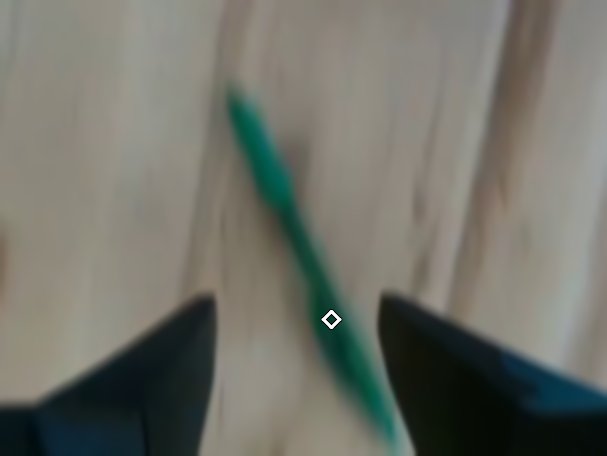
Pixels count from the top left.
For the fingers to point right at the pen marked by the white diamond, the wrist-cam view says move down.
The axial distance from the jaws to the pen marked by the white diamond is 4.3 centimeters.
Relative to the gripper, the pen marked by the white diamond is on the right.
